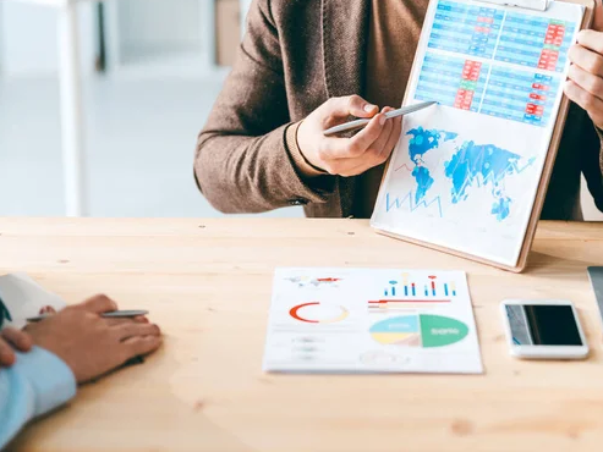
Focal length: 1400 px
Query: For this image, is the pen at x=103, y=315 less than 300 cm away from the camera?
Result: yes
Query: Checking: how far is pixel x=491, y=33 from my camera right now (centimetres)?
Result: 156.2
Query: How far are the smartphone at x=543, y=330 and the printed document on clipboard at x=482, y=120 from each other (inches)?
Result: 11.0
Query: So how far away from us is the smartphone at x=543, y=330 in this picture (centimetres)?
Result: 138.6
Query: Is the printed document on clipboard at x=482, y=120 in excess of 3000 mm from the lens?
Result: no
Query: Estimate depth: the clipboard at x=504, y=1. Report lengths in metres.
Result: 1.563
